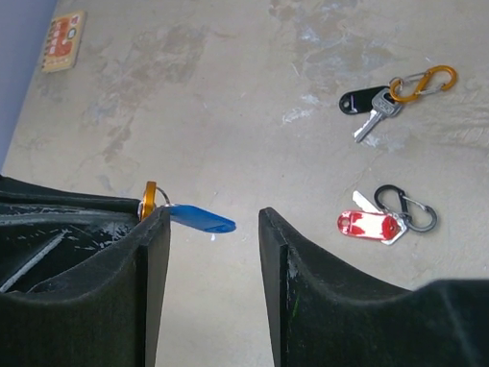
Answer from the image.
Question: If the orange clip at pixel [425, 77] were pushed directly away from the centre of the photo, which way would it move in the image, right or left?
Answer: right

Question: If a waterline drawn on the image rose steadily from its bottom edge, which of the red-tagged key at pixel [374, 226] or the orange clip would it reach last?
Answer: the orange clip

